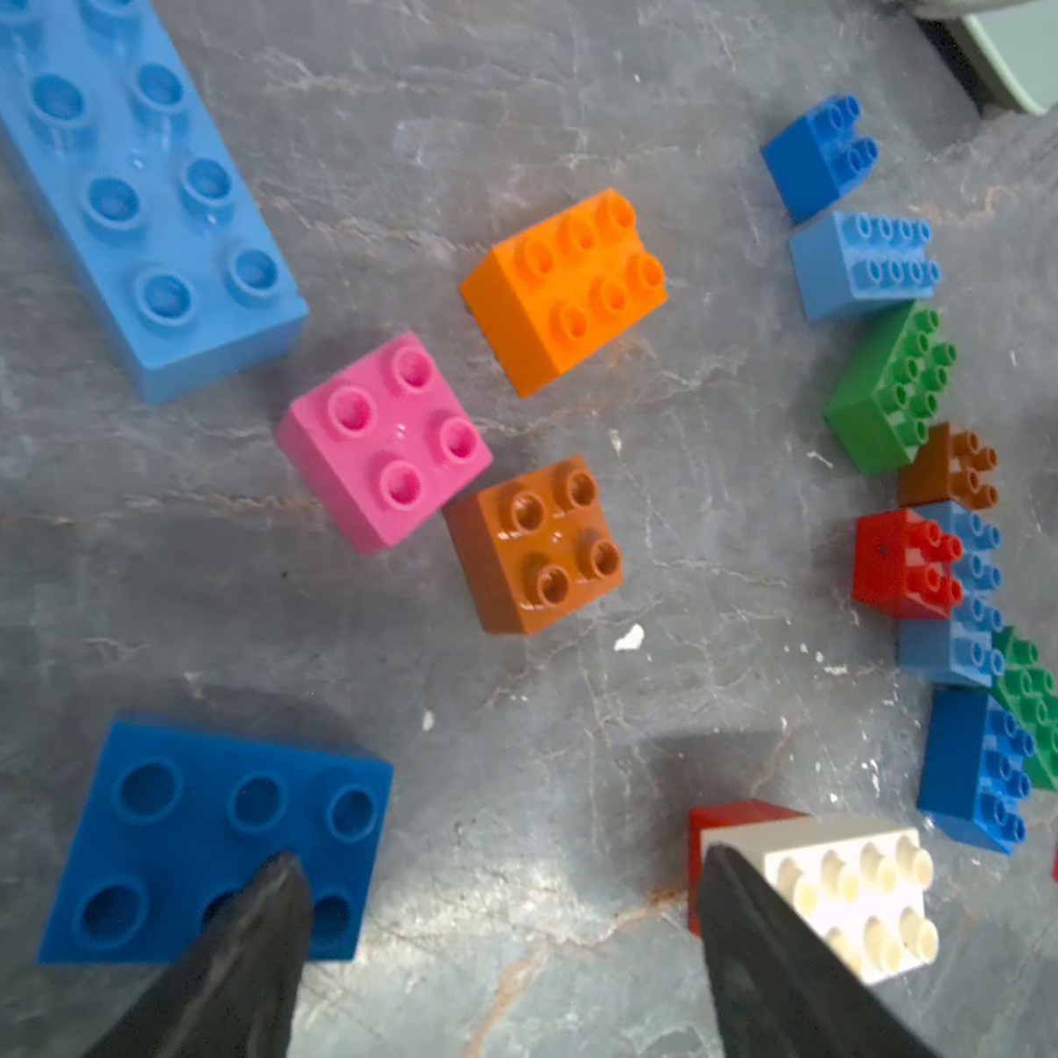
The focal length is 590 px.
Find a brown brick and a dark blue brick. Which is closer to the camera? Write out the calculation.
Brown brick: pixel (535, 545), depth ≈ 13.4 cm
Dark blue brick: pixel (172, 825), depth ≈ 9.2 cm
Comparison: 9.2 < 13.4
Answer: dark blue brick
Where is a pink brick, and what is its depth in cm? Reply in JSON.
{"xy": [383, 439], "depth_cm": 11.9}
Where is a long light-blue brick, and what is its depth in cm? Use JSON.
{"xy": [119, 183], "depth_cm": 9.7}
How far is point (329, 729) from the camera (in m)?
0.125
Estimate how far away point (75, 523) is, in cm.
10.7
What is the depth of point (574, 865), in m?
0.150
